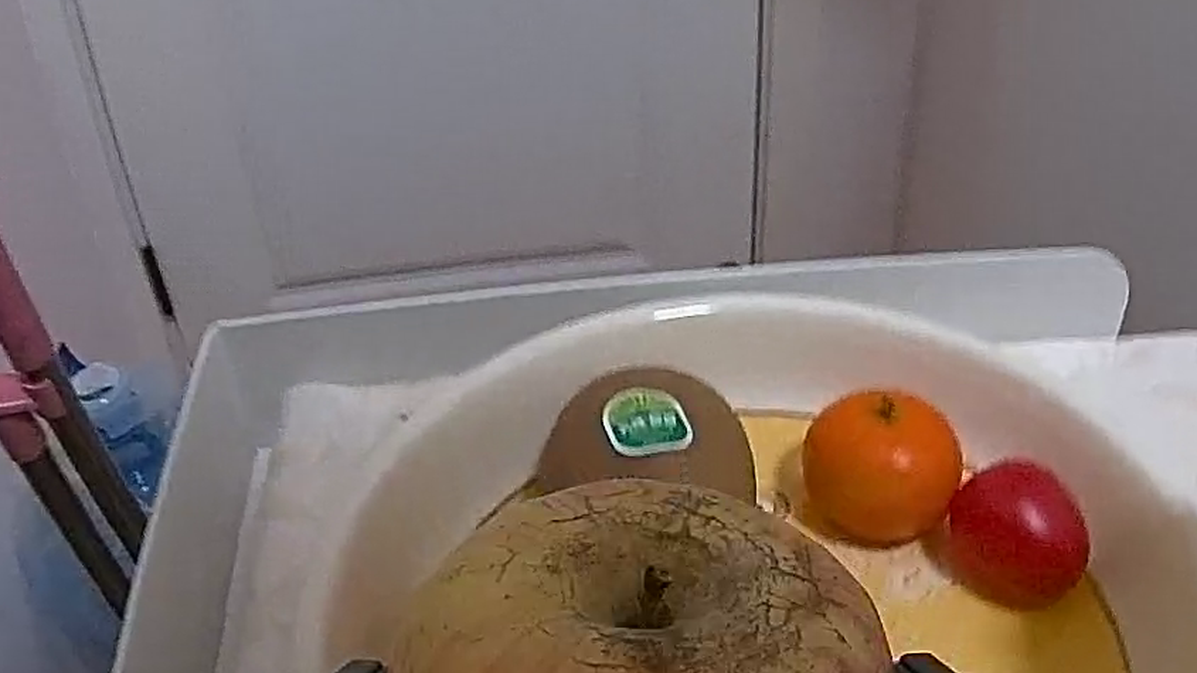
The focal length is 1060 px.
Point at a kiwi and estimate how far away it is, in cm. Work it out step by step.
Pixel: (648, 437)
Edges: (553, 428), (746, 436)
Size in the image = sqrt((746 - 553)**2 + (436 - 428)**2) = 193 px
Actual size ~ 4.3 cm
Depth = focal length * actual size / size in the image = 1060 * 4.3 / 193 = 23.6 cm
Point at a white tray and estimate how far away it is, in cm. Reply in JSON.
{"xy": [163, 533], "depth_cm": 21.3}
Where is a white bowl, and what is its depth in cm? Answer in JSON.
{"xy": [1169, 575], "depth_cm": 21.5}
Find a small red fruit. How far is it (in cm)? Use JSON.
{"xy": [1020, 533], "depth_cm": 22.6}
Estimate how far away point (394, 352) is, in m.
0.28
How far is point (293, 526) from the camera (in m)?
0.25
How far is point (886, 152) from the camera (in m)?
1.22
